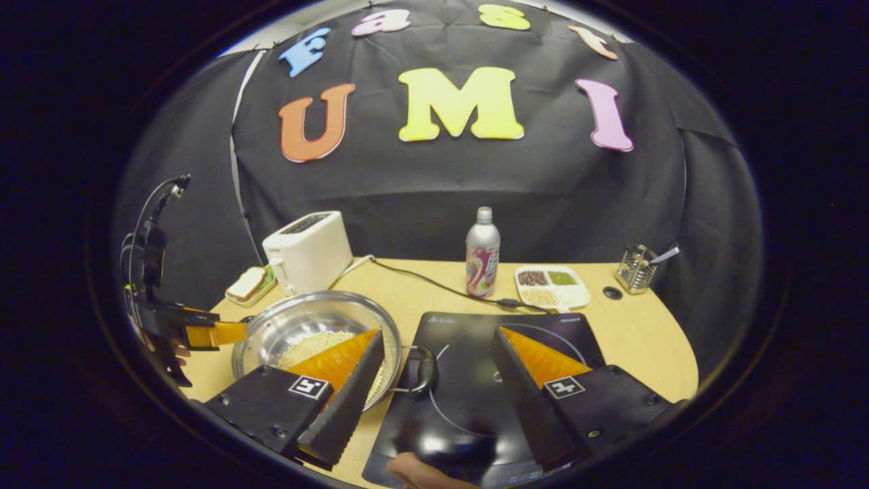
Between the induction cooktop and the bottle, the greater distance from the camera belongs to the bottle.
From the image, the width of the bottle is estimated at 2.5 inches.
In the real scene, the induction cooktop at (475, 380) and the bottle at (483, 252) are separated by 10.0 inches, point to point.
